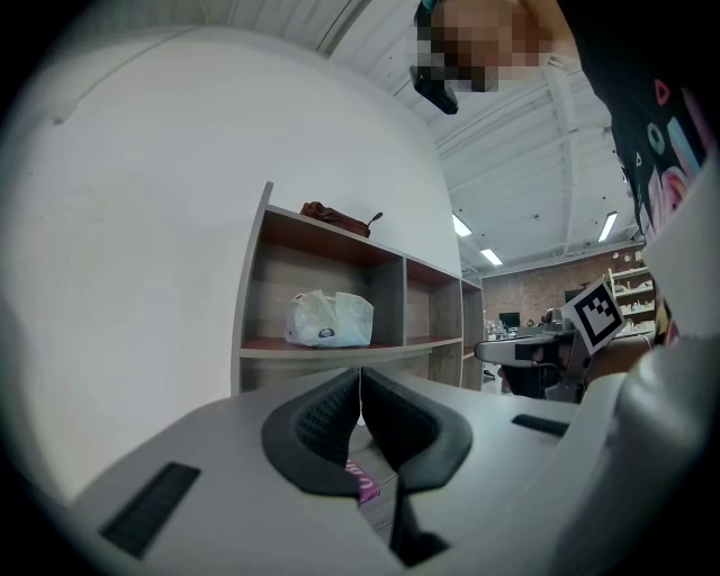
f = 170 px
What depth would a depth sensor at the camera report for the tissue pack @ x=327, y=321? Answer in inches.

Estimated at 11.1 in.

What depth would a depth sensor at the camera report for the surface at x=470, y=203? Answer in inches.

Estimated at 84.4 in.

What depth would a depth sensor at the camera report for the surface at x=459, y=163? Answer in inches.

Estimated at 62.0 in.

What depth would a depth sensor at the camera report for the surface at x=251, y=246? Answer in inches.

Estimated at 8.5 in.

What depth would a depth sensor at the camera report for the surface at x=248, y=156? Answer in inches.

Estimated at 13.0 in.

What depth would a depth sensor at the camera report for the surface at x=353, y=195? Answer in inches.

Estimated at 19.9 in.

